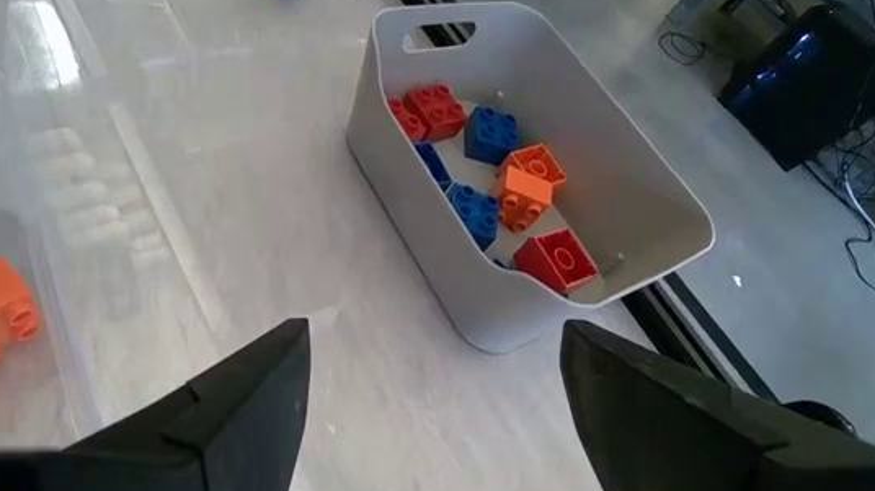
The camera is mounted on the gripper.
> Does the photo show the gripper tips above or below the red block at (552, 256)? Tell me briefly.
In the photo, the gripper tips are below the red block at (552, 256).
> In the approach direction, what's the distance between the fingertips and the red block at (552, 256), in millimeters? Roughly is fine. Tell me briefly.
Around 171 millimeters to go.
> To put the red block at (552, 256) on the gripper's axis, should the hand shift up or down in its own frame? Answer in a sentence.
The gripper should go down.
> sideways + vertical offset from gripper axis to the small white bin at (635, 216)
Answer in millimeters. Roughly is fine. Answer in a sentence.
You'd move 145 millimeters right and 36 millimeters down.
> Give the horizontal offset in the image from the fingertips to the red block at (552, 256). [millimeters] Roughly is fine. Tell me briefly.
Estimate: 80 millimeters right.
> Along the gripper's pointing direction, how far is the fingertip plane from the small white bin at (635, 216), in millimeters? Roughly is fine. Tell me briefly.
Around 219 millimeters to go.
